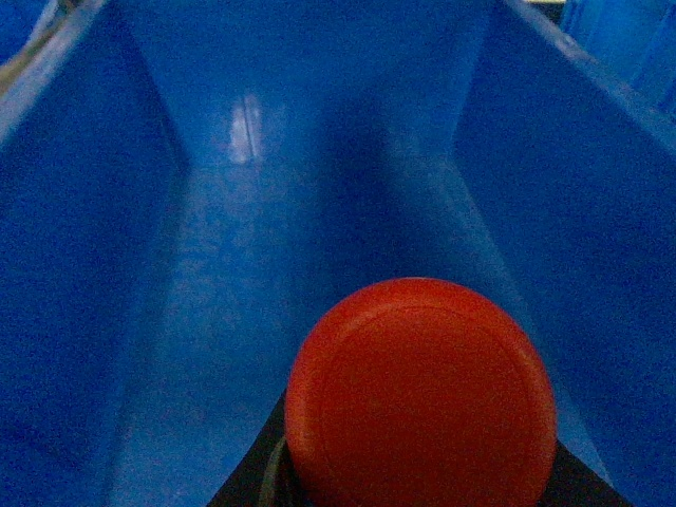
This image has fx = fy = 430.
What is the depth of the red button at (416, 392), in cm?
6.7
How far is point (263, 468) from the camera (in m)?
0.06
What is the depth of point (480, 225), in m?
0.42
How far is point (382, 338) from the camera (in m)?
0.07
